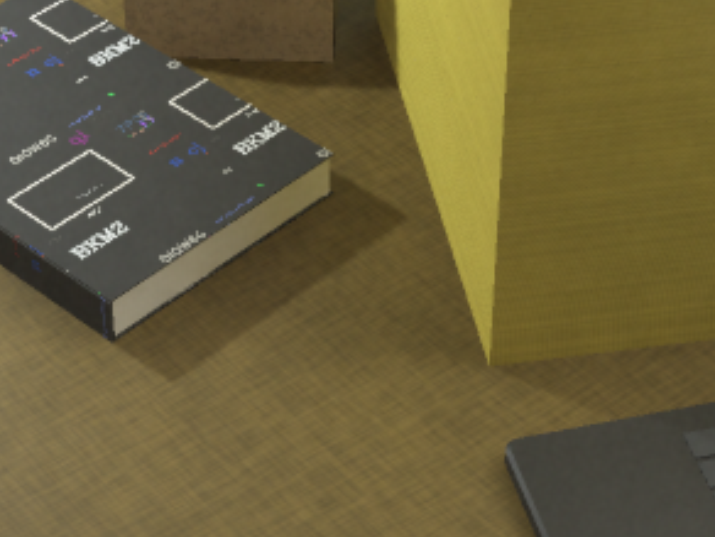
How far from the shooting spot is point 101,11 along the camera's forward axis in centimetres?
135.8

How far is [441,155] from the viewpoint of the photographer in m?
1.20

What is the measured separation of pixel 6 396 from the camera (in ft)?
3.67

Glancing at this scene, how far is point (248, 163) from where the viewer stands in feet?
3.97
